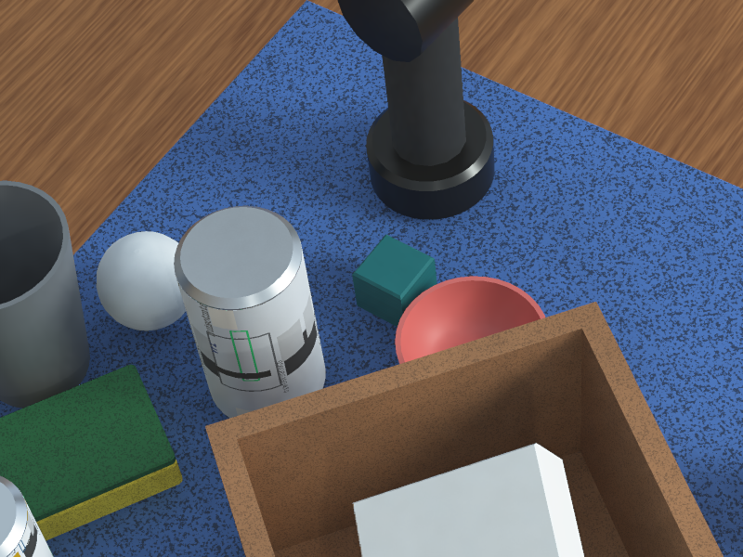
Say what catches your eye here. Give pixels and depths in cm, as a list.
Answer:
- can (250, 308): 89.9 cm

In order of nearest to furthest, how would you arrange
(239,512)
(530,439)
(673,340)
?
1. (239,512)
2. (530,439)
3. (673,340)

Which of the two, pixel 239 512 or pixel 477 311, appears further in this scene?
pixel 477 311

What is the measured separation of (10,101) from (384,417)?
1286mm

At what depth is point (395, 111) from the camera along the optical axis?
1022 mm

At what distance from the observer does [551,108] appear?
1.113 metres

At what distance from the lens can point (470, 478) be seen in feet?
2.605

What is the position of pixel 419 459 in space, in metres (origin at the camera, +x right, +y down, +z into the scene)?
(0.024, 0.092, 0.918)

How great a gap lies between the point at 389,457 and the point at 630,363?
0.552 ft

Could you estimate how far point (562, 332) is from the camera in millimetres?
870

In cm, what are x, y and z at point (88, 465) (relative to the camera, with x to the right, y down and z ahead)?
(-15.1, 10.0, 95.6)

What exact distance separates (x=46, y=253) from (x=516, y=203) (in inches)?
10.98

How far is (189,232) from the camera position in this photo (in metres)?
0.924

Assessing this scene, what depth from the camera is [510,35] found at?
2054 millimetres

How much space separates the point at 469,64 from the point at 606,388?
1210 mm

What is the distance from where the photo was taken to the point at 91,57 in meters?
2.092

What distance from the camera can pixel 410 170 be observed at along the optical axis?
1048mm
